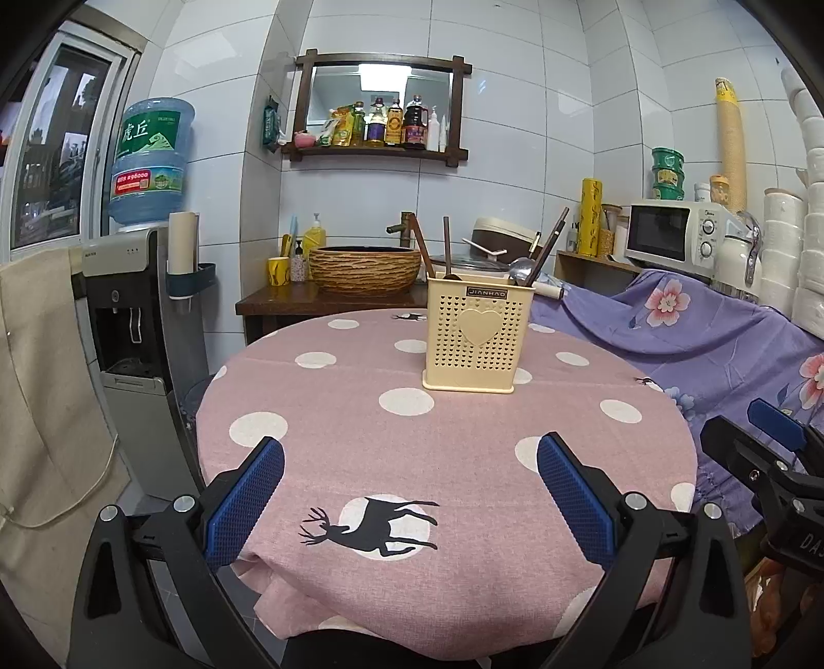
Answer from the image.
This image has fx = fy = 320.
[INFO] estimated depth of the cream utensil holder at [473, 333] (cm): 40.7
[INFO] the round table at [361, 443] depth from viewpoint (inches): 12.5
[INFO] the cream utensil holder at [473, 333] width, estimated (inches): 5.1
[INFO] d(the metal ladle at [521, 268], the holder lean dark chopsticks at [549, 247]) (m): 0.053
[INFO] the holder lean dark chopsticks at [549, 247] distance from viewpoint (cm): 38.5
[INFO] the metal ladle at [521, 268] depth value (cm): 42.4
